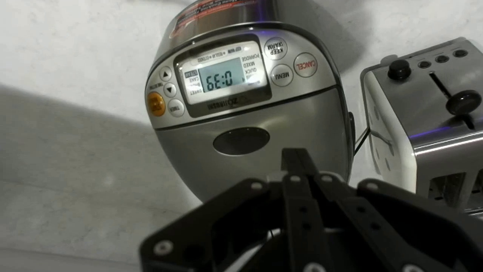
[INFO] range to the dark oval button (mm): 281
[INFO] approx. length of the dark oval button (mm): 60
